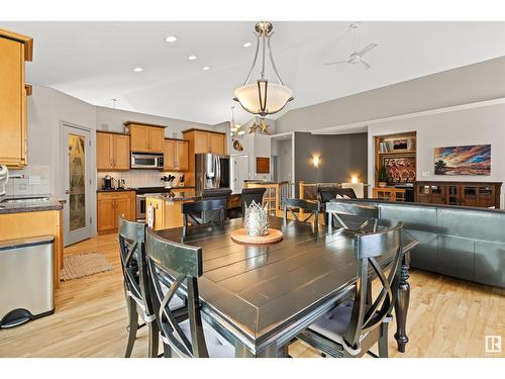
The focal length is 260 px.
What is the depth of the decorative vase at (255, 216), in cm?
185.0
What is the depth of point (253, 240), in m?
1.78
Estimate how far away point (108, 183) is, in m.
5.57
